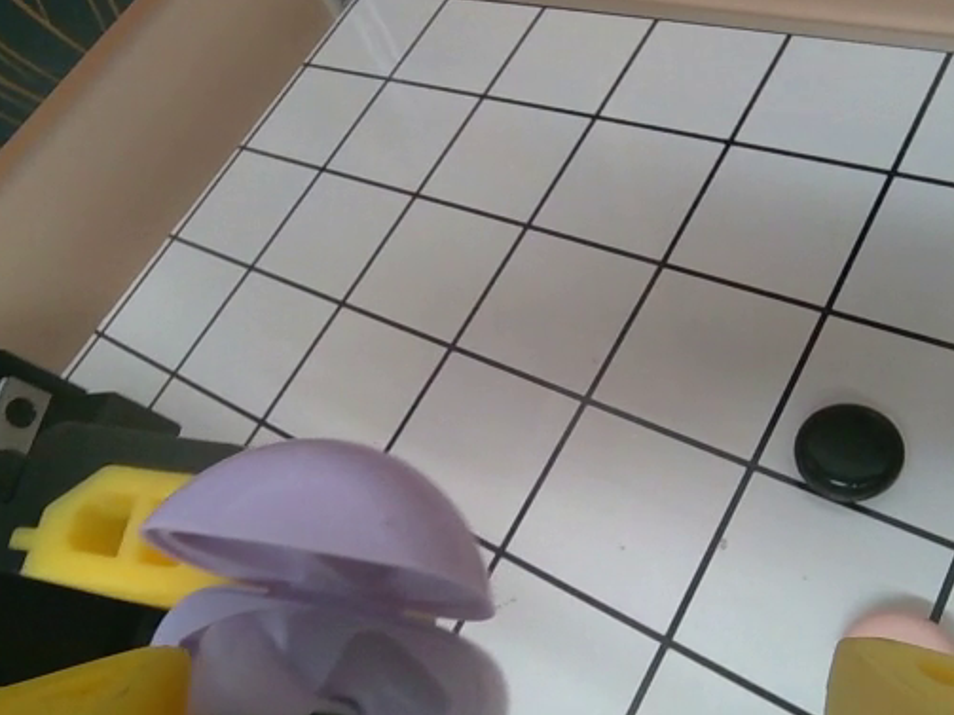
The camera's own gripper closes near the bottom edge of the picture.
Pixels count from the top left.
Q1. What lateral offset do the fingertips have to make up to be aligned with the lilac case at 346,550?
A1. left by 19 millimeters

